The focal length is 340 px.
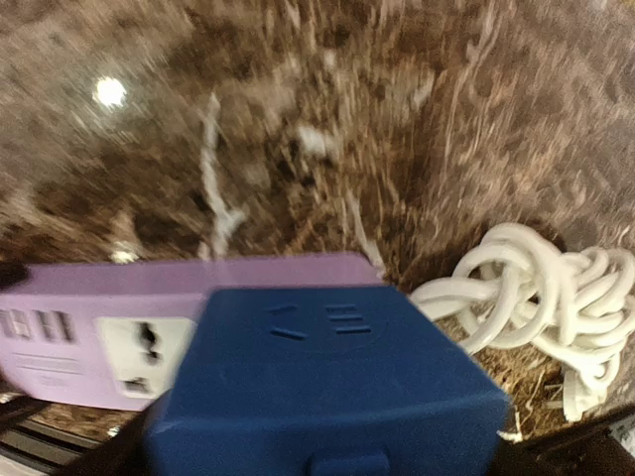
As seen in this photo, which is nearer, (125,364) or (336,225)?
(125,364)

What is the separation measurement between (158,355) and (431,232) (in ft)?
0.365

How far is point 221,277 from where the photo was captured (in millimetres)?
109

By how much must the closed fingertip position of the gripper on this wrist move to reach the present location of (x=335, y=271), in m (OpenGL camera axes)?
(0.009, 0.041, -0.022)

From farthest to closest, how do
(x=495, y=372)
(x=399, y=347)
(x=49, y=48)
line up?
1. (x=495, y=372)
2. (x=49, y=48)
3. (x=399, y=347)

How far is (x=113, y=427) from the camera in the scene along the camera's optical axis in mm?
65

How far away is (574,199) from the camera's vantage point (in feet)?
0.456

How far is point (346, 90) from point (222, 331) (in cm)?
9.0

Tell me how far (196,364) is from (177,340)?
4.3 cm

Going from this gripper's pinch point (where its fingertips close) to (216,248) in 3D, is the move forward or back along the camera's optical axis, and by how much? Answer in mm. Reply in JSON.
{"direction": "forward", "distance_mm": 29}

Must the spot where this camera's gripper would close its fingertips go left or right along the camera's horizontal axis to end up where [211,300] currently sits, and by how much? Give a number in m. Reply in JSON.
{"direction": "left", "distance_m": 0.027}

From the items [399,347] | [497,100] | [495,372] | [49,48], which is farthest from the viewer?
[495,372]

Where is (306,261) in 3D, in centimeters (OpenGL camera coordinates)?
(-0.1, -0.8, -12.2)

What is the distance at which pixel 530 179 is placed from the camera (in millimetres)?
132

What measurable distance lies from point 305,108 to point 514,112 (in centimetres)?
9.2

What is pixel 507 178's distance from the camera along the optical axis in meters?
0.130

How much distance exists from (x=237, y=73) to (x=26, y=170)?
0.094m

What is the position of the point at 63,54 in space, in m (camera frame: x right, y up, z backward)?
(-0.094, 0.071, -0.094)

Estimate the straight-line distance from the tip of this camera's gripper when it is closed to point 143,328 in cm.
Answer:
5.7

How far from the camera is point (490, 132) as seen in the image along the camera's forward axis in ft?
0.407

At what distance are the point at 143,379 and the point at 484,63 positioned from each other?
178 millimetres

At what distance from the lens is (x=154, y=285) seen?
100 millimetres

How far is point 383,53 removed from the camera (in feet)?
0.363

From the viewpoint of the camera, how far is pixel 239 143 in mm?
114

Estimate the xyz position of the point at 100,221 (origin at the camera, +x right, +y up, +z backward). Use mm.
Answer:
(-79, 7, -114)

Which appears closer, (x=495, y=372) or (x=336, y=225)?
(x=336, y=225)
